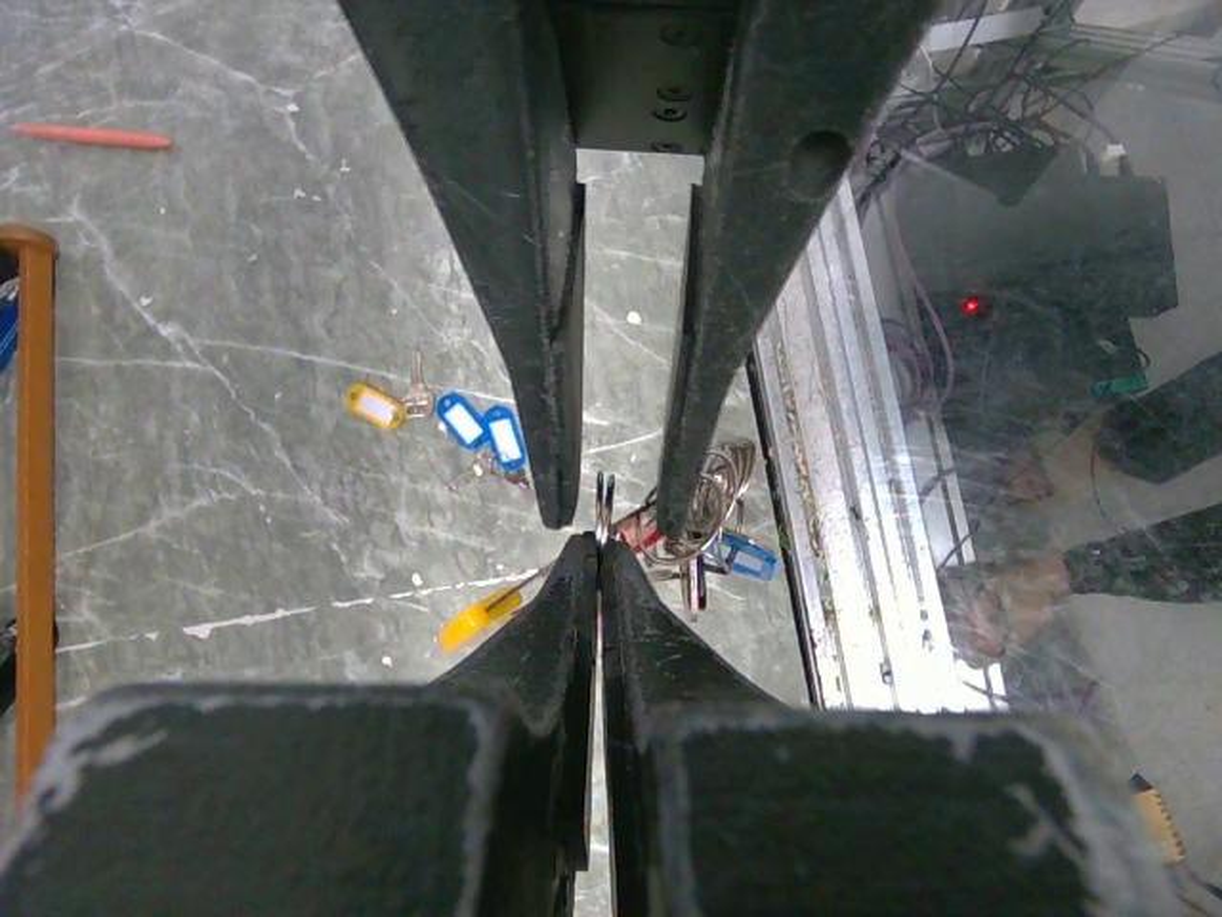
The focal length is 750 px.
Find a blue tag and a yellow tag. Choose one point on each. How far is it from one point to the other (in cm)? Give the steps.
Blue tag: pixel (464, 421), depth ≈ 54.1 cm
Yellow tag: pixel (367, 402), depth ≈ 55.0 cm
Offset across the image ≈ 7.5 cm
Depth offset = 55.0 - 54.1 = 0.9 cm
Straight-line distance = √(offset across the image² + depth offset²) = √(7.5² + 0.9²) = 7.6 cm
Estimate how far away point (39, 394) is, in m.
0.557
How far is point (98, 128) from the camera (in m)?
0.614
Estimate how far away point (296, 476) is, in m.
0.549
